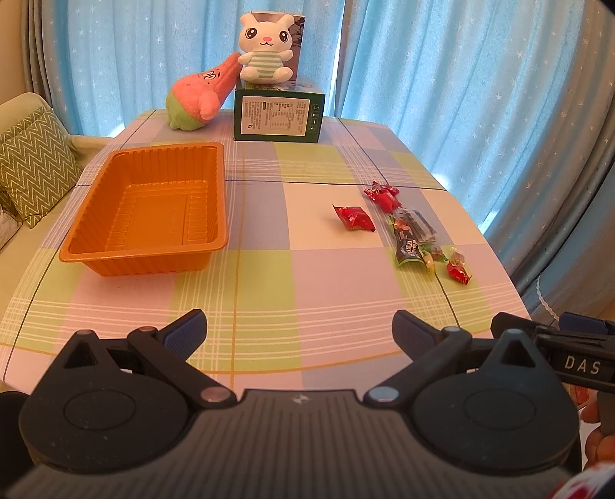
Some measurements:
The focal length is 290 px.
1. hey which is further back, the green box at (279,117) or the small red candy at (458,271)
green box
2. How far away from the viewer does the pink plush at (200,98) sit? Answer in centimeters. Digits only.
59.5
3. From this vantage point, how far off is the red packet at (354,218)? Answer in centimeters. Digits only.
43.0
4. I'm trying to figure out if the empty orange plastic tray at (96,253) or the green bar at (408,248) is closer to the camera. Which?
empty orange plastic tray
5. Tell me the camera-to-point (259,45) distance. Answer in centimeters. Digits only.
52.3
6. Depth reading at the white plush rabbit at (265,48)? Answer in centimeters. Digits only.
52.9
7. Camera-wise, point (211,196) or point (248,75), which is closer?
point (211,196)
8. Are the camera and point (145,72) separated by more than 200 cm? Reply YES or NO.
NO
